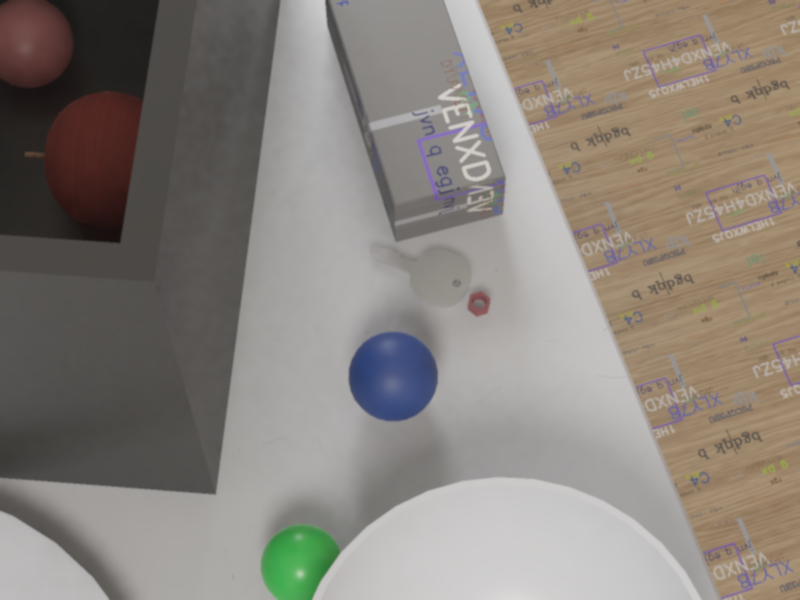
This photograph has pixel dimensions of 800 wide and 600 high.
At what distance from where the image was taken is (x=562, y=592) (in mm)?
841

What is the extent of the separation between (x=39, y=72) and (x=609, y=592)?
0.36 metres

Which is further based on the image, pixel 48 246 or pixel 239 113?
pixel 239 113

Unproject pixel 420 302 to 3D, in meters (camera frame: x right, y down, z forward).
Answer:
(0.009, 0.001, 0.915)

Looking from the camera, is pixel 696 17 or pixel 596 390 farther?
pixel 696 17

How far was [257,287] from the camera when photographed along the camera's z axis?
0.92 m

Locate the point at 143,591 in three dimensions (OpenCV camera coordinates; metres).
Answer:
(-0.111, 0.126, 0.859)

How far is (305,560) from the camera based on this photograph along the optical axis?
0.83 meters

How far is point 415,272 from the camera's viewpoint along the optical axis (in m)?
0.92

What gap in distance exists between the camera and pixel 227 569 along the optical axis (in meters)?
0.86

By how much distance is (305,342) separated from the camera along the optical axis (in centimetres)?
90.7

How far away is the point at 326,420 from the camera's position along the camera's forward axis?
2.922 ft

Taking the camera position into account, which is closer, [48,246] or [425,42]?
[48,246]

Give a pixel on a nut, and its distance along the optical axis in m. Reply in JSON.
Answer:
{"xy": [478, 297], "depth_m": 0.912}

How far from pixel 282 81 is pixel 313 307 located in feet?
0.40

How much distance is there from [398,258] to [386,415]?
3.47 inches

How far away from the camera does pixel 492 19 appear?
187.7 centimetres

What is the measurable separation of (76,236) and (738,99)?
3.391 ft
